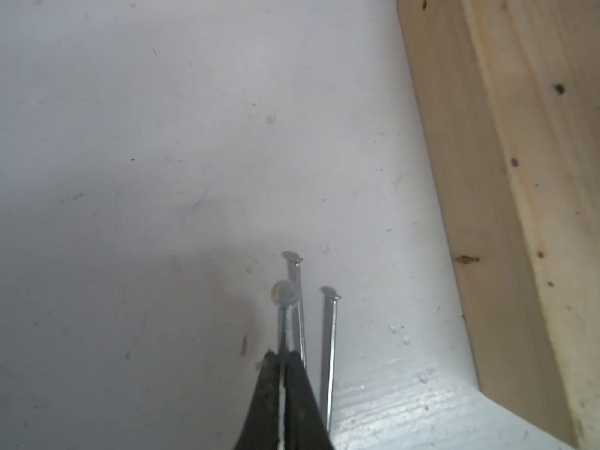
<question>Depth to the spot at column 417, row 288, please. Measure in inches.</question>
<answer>5.1 inches</answer>
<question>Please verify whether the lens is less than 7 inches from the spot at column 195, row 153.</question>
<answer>yep</answer>
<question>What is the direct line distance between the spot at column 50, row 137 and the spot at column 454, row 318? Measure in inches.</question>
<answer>8.6 inches</answer>
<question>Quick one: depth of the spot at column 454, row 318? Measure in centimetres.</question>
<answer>13.1 centimetres</answer>
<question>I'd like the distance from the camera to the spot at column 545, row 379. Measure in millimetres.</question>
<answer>97 millimetres</answer>
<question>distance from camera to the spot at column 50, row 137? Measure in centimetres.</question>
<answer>11.8 centimetres</answer>
